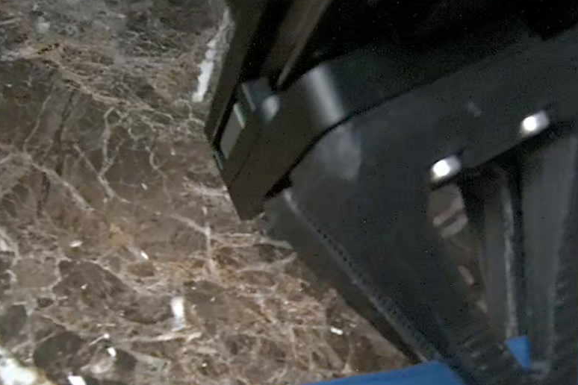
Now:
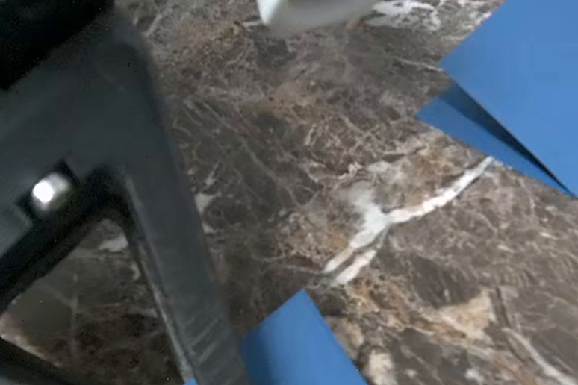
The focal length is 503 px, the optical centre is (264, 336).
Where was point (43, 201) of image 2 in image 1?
moved
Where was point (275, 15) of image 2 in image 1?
moved
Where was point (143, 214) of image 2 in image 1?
moved
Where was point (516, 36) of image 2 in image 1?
out of view
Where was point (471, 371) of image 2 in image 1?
hidden
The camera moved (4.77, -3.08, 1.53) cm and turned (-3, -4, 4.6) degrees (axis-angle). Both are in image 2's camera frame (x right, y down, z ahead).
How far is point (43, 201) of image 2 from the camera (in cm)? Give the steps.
Match in image 1: it moved, so can't triangulate
Depth ≈ 7.9 cm
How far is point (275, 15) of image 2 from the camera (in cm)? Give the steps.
Match in image 1: it moved, so can't triangulate
Depth ≈ 8.4 cm
